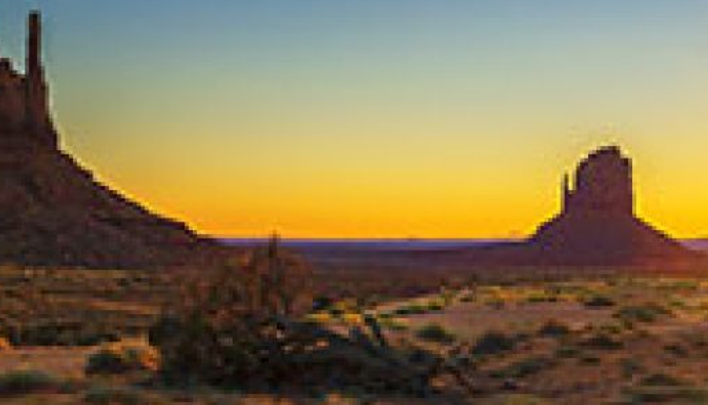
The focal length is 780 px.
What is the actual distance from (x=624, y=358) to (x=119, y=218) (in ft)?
201

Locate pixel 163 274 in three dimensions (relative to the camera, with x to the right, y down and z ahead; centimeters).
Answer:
(-1295, 527, 5715)

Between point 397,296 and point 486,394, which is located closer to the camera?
point 486,394

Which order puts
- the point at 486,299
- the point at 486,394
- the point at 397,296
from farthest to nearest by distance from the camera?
the point at 397,296
the point at 486,299
the point at 486,394

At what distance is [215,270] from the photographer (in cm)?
1783

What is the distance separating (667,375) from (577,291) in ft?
67.0

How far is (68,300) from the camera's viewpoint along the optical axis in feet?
126

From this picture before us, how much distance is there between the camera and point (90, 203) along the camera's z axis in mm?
73289

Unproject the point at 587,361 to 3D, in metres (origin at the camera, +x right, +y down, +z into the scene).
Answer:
(5.64, 3.84, 17.98)

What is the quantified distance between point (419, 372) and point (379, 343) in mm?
1707

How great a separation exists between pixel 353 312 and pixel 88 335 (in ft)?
32.7

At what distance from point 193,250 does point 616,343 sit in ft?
195

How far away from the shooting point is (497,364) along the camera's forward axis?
19.4m

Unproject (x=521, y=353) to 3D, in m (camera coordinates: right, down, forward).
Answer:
(4.50, 4.04, 20.21)

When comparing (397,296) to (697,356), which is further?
(397,296)

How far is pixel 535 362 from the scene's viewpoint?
1855 cm

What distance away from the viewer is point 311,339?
54.5 feet

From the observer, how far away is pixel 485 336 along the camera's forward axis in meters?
22.2

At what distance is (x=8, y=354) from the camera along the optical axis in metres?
23.4

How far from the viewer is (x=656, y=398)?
14211 millimetres

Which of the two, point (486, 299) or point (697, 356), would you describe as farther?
point (486, 299)

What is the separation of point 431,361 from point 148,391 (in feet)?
18.3

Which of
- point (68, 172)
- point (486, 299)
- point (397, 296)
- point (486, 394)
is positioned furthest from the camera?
point (68, 172)
